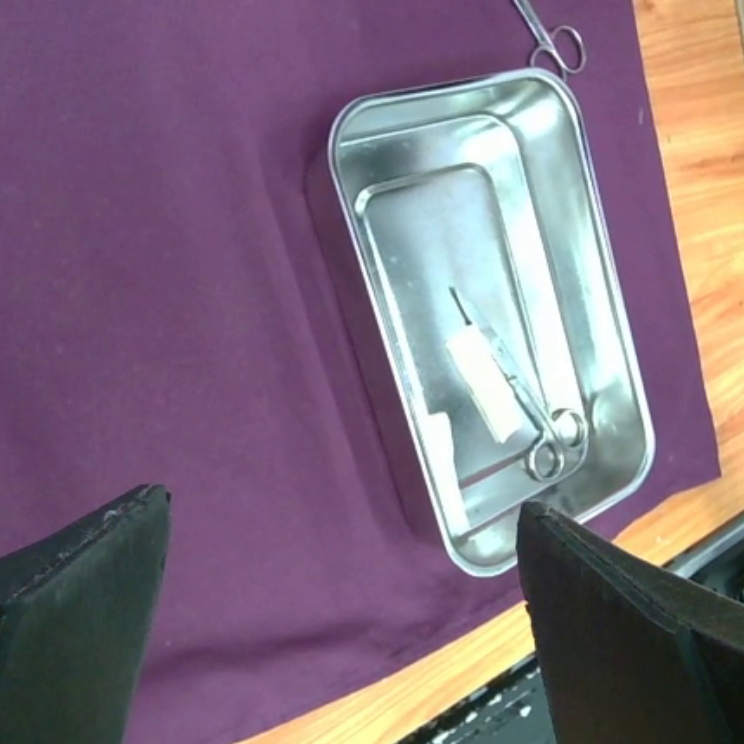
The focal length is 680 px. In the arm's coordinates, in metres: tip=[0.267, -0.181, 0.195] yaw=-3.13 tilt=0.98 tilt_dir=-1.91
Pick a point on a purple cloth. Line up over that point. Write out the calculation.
Purple cloth: pixel (61, 298)
Spot straight below the gripper: (168, 464)
Offset right in the image ≈ -0.048 m
Offset up in the image ≈ 0.071 m
Image right, in the arm's axes = (cos(yaw), sin(yaw)) = (cos(-3.13), sin(-3.13)) = (-1.000, -0.012)
Image up, in the arm's axes = (-sin(yaw), cos(yaw)) = (0.012, -1.000)
Move = offset right · image right + offset up · image up = -0.048 · (-1.000, -0.012) + 0.071 · (0.012, -1.000) = (0.049, -0.070) m
New position = tip + move = (0.267, -0.181) + (0.049, -0.070) = (0.316, -0.251) m
Distance to move = √(0.049² + (-0.070)²) = 0.085 m
Lined up before moving (within 0.02 m)? 0.085 ≥ 0.02, so no
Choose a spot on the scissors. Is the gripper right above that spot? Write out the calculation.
Scissors: pixel (545, 35)
Spot straight below the gripper: (168, 464)
Offset right in the image ≈ 0.218 m
Offset up in the image ≈ 0.259 m
Image right, in the arm's axes = (cos(yaw), sin(yaw)) = (cos(-3.13), sin(-3.13)) = (-1.000, -0.012)
Image up, in the arm's axes = (-sin(yaw), cos(yaw)) = (0.012, -1.000)
Move = offset right · image right + offset up · image up = 0.218 · (-1.000, -0.012) + 0.259 · (0.012, -1.000) = (-0.215, -0.262) m
New position = tip + move = (0.267, -0.181) + (-0.215, -0.262) = (0.052, -0.443) m
Distance to move = √((-0.215)² + (-0.262)²) = 0.339 m
Lined up (within 0.02 m)? 0.339 ≥ 0.02, so no
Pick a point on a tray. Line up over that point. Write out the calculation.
Tray: pixel (454, 191)
Spot straight below the gripper: (168, 464)
Offset right in the image ≈ 0.155 m
Offset up in the image ≈ 0.153 m
Image right, in the arm's axes = (cos(yaw), sin(yaw)) = (cos(-3.13), sin(-3.13)) = (-1.000, -0.012)
Image up, in the arm's axes = (-sin(yaw), cos(yaw)) = (0.012, -1.000)
Move = offset right · image right + offset up · image up = 0.155 · (-1.000, -0.012) + 0.153 · (0.012, -1.000) = (-0.153, -0.155) m
New position = tip + move = (0.267, -0.181) + (-0.153, -0.155) = (0.114, -0.336) m
Distance to move = √((-0.153)² + (-0.155)²) = 0.218 m
Lined up before moving (within 0.02 m)? 0.218 ≥ 0.02, so no
